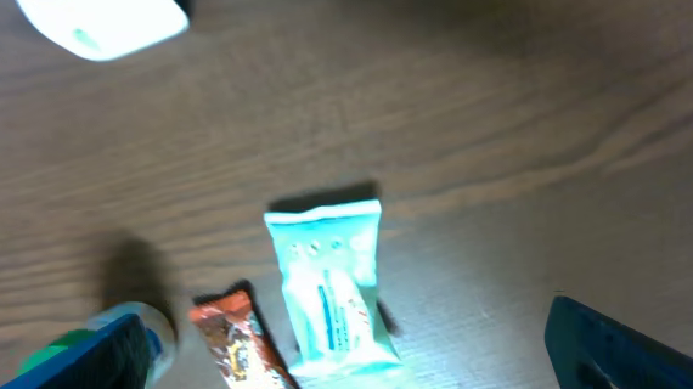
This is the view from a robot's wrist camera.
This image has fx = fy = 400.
If the gripper ignored the item closer to the image's bottom edge, which of the teal pouch or the orange packet seen at <260, 382> would it pick? Answer in JSON.
Answer:
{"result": "the teal pouch"}
Someone who gets it wrong says the orange packet seen at <260, 382> is on which side of the gripper in the camera view, left or right? Answer in JSON.
Answer:
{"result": "right"}
If the gripper moved left, as seen from its wrist camera, would that carry it toward the orange packet seen at <260, 382>? Answer in JSON.
Answer:
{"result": "yes"}
If the gripper ignored the item closer to the image's bottom edge, which of the teal pouch or the orange packet seen at <260, 382> would it pick? Answer in JSON.
Answer:
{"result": "the teal pouch"}
